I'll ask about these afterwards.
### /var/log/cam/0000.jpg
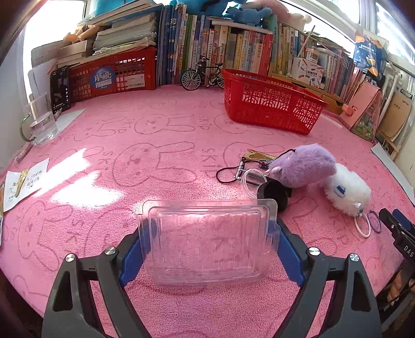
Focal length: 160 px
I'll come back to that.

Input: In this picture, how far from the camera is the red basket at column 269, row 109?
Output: 24.6 centimetres
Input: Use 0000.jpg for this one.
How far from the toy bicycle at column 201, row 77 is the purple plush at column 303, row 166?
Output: 43.1 centimetres
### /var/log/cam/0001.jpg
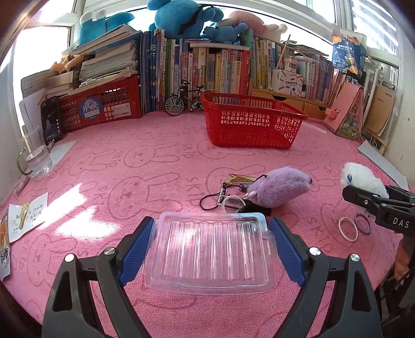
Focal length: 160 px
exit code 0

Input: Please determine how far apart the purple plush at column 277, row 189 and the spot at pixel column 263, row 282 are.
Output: 8.1 centimetres
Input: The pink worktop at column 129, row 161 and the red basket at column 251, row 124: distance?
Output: 22.4 centimetres
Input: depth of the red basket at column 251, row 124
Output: 26.6 centimetres
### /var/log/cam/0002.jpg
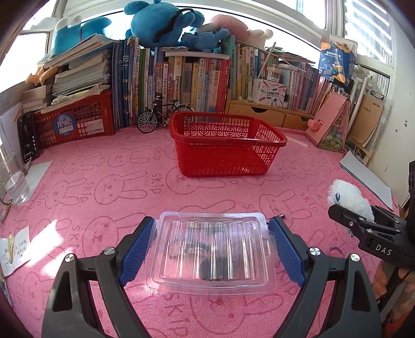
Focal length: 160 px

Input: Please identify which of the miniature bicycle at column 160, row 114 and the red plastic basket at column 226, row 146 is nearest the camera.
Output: The red plastic basket
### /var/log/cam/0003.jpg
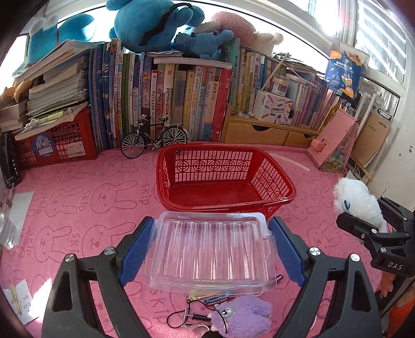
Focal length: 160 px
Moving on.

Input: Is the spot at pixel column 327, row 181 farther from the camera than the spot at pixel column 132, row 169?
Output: Yes
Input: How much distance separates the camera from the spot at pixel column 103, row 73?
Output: 23.8 centimetres
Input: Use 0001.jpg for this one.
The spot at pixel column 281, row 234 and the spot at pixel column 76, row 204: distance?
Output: 24.6 centimetres
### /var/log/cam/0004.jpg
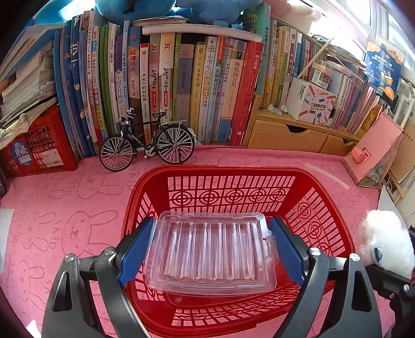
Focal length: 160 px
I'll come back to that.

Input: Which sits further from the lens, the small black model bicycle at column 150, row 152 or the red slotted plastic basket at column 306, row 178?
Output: The small black model bicycle
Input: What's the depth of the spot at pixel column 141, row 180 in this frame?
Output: 14.0 centimetres
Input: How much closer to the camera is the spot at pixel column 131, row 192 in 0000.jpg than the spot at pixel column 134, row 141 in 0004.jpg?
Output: 11.3 centimetres
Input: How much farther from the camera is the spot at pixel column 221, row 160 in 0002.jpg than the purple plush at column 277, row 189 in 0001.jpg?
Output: 13.4 centimetres
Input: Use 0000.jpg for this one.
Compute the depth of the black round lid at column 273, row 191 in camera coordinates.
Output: 13.6 centimetres
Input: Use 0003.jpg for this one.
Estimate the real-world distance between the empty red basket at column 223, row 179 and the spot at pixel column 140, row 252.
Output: 27.9 centimetres
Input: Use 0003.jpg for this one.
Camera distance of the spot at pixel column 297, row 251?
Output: 6.6 centimetres
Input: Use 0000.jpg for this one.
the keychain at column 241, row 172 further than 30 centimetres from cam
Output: No
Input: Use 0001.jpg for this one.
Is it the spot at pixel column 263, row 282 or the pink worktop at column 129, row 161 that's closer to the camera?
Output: The spot at pixel column 263, row 282
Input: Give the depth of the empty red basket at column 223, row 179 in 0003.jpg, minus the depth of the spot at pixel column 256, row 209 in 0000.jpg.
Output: 25.6 centimetres
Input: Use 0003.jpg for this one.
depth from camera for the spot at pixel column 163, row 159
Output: 25.7 centimetres
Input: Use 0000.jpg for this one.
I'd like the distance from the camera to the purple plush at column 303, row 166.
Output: 11.6 centimetres
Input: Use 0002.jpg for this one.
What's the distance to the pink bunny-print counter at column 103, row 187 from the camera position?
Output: 23.8 centimetres
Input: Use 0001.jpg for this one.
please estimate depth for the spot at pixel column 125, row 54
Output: 31.2 centimetres
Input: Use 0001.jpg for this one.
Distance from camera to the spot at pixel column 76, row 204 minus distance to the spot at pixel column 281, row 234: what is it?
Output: 7.4 centimetres
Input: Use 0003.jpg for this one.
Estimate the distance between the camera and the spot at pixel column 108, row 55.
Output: 21.6 centimetres
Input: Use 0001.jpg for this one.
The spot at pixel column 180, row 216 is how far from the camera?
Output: 11.9 centimetres
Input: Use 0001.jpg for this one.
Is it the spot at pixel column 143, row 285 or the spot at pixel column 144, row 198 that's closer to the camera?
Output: The spot at pixel column 143, row 285
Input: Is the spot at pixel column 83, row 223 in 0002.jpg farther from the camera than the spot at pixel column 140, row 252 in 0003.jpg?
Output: Yes
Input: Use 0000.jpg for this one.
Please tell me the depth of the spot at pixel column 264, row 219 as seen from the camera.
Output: 9.4 centimetres
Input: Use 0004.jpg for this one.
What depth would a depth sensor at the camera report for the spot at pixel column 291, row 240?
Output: 7.8 centimetres
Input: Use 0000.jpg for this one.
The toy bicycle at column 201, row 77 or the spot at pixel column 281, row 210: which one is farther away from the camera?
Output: The toy bicycle at column 201, row 77
